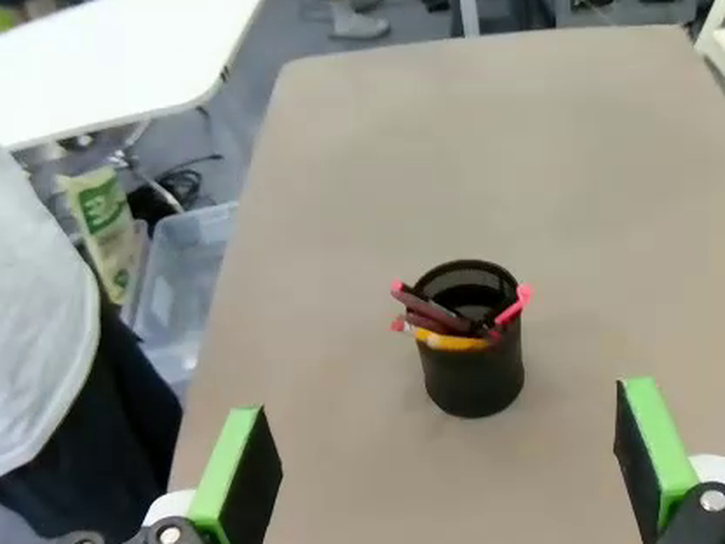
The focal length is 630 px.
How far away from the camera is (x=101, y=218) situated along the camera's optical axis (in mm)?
1766

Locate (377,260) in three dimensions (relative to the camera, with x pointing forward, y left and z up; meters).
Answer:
(0.617, -0.014, 0.011)

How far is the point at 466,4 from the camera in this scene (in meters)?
2.21

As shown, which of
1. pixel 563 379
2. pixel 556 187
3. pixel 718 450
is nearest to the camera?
pixel 718 450

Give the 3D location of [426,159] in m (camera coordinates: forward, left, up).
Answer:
(0.703, -0.071, 0.127)

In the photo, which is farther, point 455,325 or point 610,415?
point 610,415

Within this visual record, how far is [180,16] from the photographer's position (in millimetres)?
1149

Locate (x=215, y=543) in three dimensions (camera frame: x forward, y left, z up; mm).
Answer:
(109, 28, -51)

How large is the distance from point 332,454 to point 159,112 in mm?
641

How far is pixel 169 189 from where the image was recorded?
2.32 m

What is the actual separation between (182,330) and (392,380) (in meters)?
1.40

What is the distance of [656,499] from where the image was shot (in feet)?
0.33

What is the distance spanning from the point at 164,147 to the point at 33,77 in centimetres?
146.0

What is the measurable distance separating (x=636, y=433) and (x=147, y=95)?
98.0 centimetres

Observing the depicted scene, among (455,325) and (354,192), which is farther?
(354,192)

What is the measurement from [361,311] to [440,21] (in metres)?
2.65

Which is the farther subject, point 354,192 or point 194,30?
point 194,30

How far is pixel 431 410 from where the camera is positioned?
0.50m

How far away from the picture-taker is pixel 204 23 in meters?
1.09

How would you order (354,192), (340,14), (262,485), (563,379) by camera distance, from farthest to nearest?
(340,14) > (354,192) > (563,379) > (262,485)

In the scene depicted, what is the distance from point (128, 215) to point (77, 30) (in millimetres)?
694

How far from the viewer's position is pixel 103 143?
2650mm

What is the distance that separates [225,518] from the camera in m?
0.11
